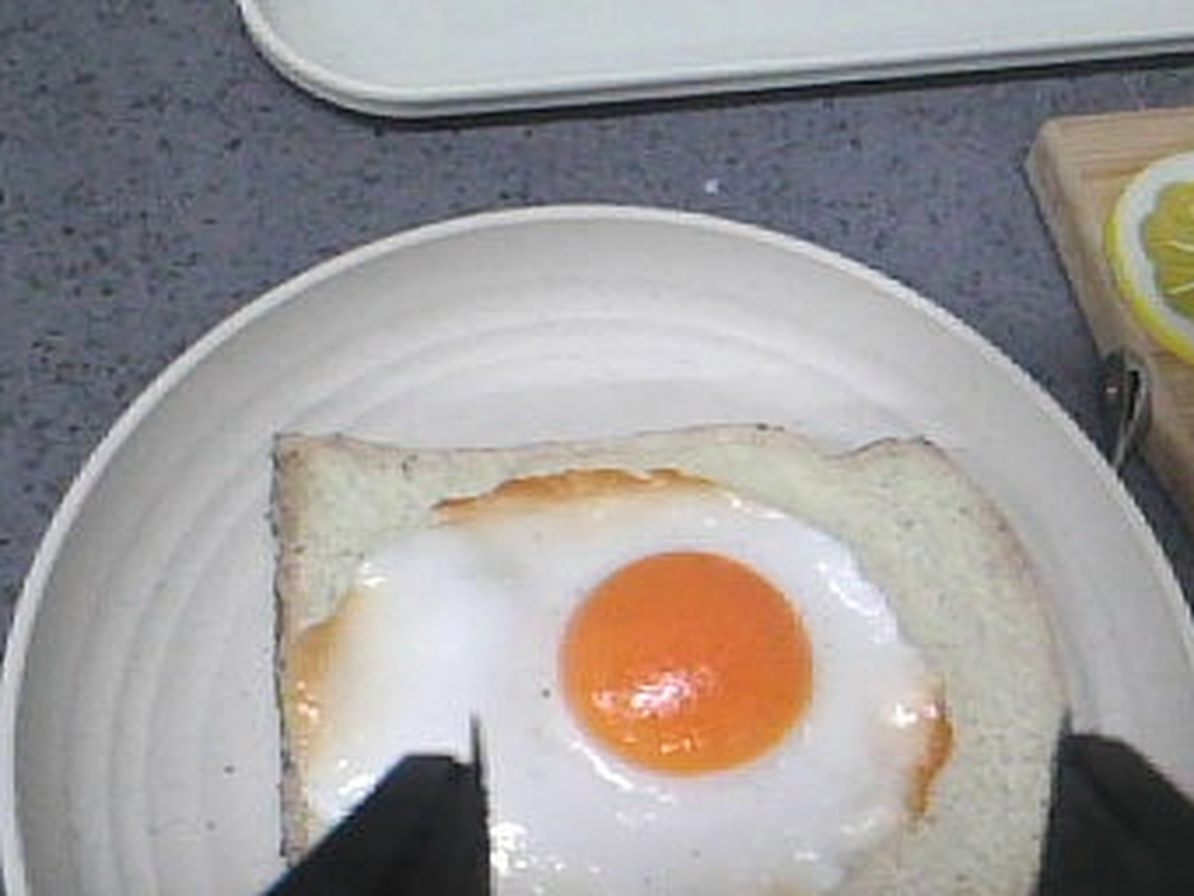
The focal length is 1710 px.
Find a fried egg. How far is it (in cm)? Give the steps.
Location: (712, 722)
Opposite edges: (415, 529), (817, 894)
Apparent size = √((817 − 415)² + (894 − 529)²) = 543 px
True size ≈ 8.9 cm
Depth = focal length × true size / apparent size = 1710 × 8.9 / 543 = 28.0 cm
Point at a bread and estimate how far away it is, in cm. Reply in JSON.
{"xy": [933, 540], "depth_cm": 30.9}
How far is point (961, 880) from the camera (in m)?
0.283
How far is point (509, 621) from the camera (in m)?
0.279
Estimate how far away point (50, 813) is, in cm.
25.7
